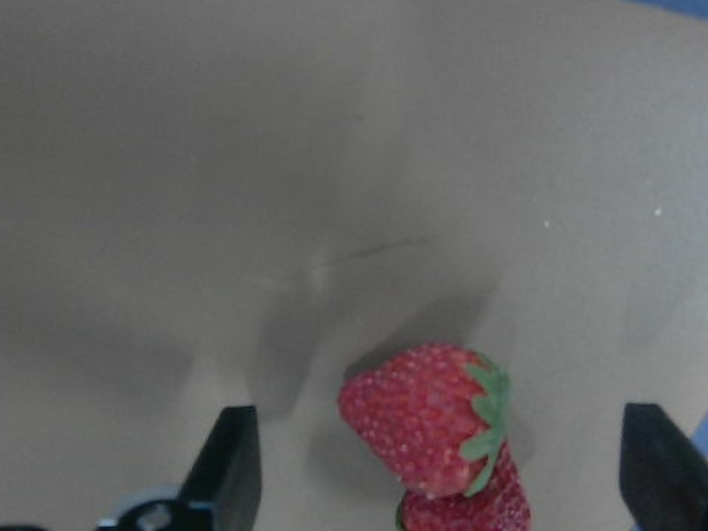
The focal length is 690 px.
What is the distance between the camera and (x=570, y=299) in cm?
15.5

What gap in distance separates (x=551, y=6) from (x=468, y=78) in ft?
0.06

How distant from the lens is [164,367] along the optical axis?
0.487 feet

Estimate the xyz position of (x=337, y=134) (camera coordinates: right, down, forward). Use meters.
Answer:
(-0.003, -0.024, 0.125)

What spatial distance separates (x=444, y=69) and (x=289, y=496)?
11.4 cm

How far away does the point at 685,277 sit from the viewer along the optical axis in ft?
0.51

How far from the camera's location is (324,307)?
14.6 centimetres

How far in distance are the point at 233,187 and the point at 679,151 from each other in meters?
0.09

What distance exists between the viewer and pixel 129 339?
0.14m

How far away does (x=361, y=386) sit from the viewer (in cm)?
14.7

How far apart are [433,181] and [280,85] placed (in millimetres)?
35

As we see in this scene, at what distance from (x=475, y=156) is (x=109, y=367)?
8.7cm

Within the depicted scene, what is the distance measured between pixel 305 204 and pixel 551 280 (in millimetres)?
58

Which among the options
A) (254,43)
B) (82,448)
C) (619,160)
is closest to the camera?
(254,43)

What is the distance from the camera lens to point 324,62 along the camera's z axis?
0.12 meters

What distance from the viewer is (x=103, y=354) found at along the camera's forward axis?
0.14 metres

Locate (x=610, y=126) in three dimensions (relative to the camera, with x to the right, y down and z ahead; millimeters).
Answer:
(50, -27, 132)

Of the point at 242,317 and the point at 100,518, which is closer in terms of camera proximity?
the point at 242,317

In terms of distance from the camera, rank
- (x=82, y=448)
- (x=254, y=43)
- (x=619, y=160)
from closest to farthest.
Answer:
(x=254, y=43)
(x=619, y=160)
(x=82, y=448)

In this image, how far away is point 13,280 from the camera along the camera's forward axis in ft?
0.43

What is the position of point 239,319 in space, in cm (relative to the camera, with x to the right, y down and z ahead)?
(-2.4, 1.1, 14.4)

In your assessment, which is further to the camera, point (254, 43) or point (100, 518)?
point (100, 518)

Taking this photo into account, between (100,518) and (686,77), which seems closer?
(686,77)
